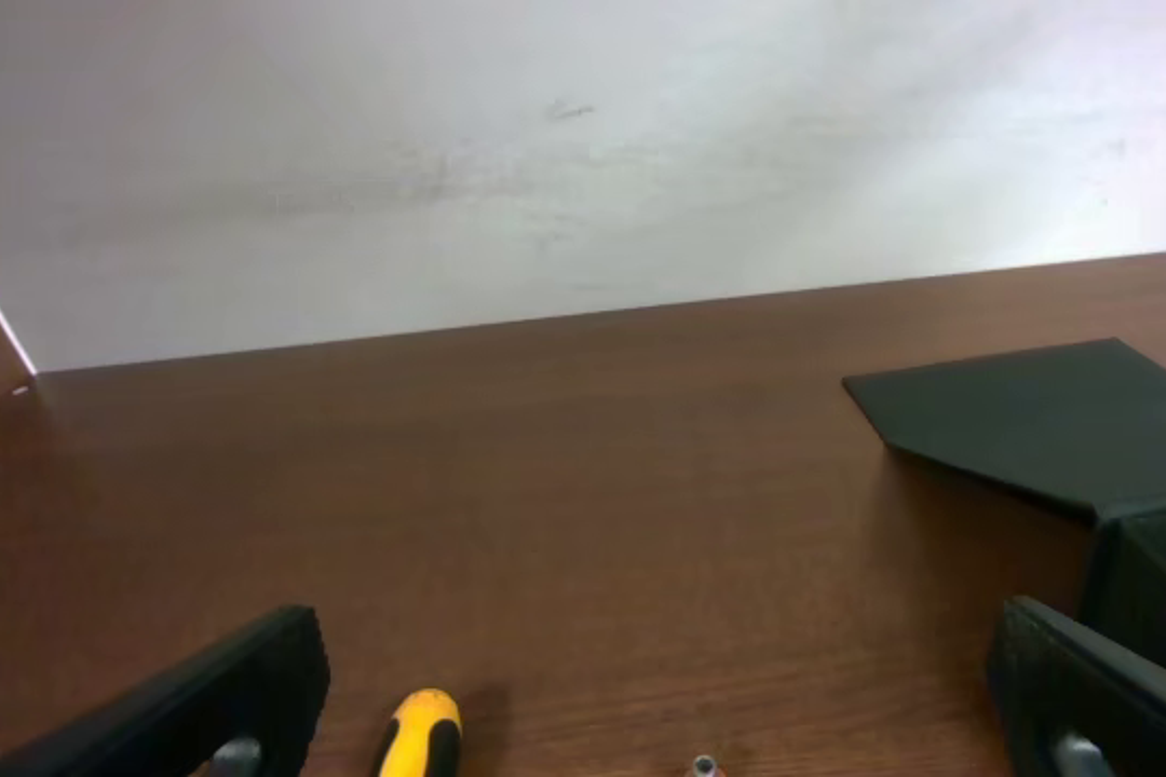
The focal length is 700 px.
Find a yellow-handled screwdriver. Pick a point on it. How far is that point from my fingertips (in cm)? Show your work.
Where the fingertips would meet: pixel (654, 638), depth ≈ 9.5 cm
Yellow-handled screwdriver: pixel (415, 721), depth ≈ 24.6 cm
Forward = object depth - fingertip depth = 24.6 - 9.5 = 15.1 cm
Right of the fingertips ≈ -8.6 cm
Down from the fingertips ≈ 8.3 cm
Total distance = √(forward² + right² + down²) = √(15.1² + (-8.6)² + 8.3²) = 19.3 cm
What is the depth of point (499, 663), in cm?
30.4
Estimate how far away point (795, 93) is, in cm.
56.0
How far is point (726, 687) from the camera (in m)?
0.284
